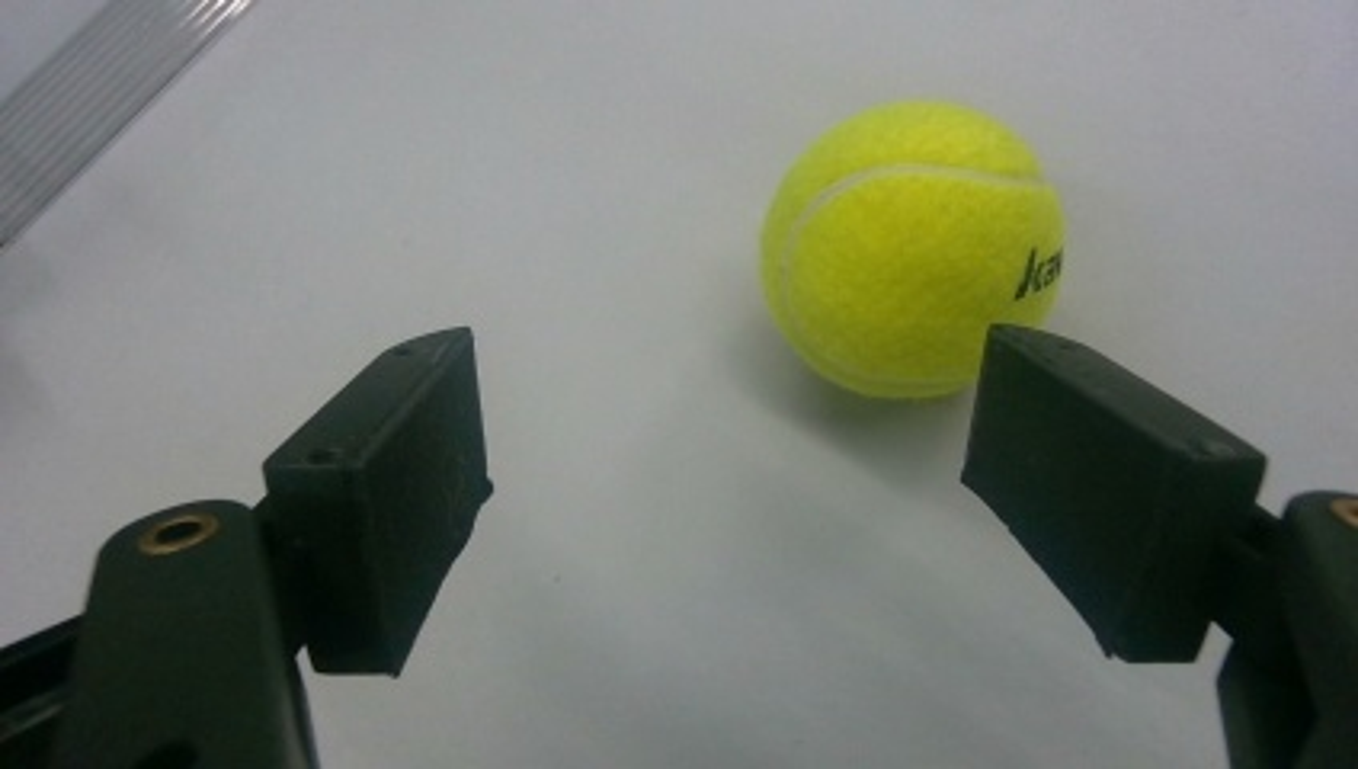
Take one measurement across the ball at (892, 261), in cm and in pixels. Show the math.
Physical span ≈ 6.2 cm
Edge pixels: (793, 348), (1025, 147)
Span in the image = √((1025 - 793)² + (348 - 147)²) = 307 px
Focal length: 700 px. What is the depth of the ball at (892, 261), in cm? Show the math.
Distance = focal length · physical span / span in the image = 700 · 6.2 / 307 = 14.1 cm
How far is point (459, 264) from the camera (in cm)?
24.0
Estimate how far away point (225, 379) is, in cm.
24.6
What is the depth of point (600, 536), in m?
0.19
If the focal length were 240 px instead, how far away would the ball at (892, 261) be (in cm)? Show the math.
Distance = focal length · physical span / span in the image = 240 · 6.2 / 307 = 4.8 cm
